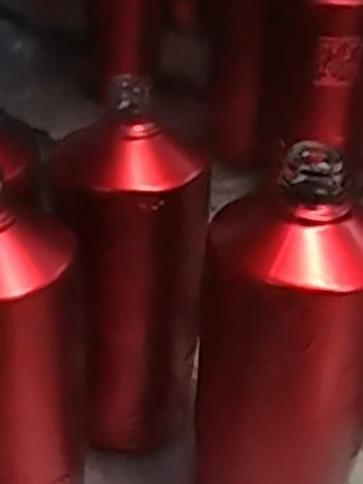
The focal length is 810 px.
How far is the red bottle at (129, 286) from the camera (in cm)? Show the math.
Endpoints: (115, 77), (168, 438)
Actual span ≈ 20.0 cm
Span in pixels = sqrt((168 - 115)^2 + (438 - 77)^2) = 365 px
Depth = focal length * actual span / span in pixels = 810 * 20.0 / 365 = 44.4 cm
